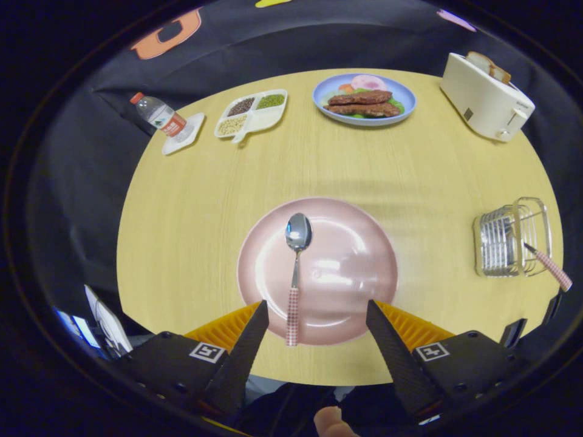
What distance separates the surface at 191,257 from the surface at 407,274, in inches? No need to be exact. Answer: 14 in
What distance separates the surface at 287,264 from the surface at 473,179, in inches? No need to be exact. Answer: 13 in
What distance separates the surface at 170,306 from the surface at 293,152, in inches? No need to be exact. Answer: 17 in
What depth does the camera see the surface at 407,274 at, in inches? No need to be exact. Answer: 8 in
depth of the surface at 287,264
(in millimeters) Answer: 257 mm
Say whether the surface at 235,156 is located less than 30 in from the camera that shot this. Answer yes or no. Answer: yes
